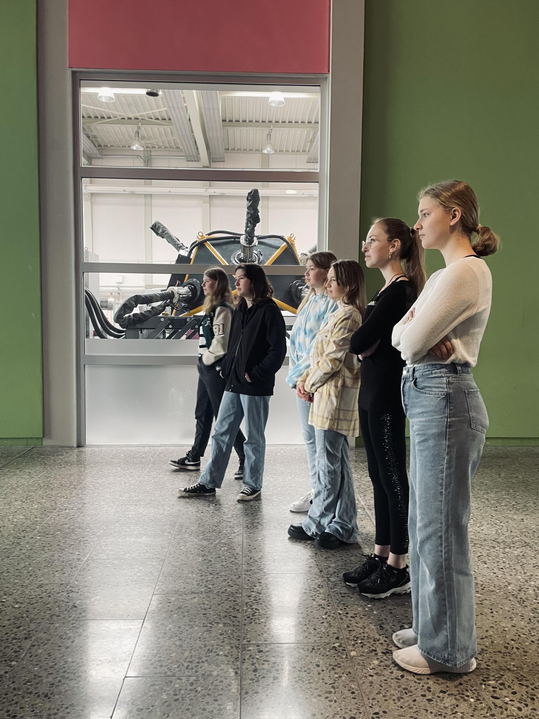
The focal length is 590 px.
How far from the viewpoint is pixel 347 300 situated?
2.97 m

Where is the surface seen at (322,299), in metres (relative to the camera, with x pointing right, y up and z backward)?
(0.30, 0.34, -3.30)

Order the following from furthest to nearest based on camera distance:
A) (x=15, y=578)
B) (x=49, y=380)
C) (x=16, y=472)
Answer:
(x=49, y=380), (x=16, y=472), (x=15, y=578)

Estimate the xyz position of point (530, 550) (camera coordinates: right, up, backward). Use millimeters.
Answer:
(1407, -1029, -3158)

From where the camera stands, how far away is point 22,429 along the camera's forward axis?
17.9ft

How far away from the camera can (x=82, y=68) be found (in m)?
5.28

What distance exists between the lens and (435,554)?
6.23 ft

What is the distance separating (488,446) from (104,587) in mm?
4130

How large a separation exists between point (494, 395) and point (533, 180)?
6.75ft

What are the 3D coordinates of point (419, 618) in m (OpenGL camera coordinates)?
(0.51, -0.87, -1.98)

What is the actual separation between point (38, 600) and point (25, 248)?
3675 mm

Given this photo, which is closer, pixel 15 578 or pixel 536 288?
pixel 15 578

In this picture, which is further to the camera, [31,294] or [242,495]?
[31,294]

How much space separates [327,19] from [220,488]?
4228 millimetres

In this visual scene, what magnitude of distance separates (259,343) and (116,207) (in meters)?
2.57

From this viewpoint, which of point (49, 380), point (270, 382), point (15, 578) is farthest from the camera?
point (49, 380)

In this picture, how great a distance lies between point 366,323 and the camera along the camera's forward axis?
8.07 feet

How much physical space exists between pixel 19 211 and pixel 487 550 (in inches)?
184

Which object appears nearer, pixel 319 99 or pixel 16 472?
pixel 16 472

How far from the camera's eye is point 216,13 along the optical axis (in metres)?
5.23

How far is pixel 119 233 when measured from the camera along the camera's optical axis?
5527mm

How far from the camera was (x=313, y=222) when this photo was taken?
565 cm

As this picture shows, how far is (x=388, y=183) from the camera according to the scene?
18.0 ft
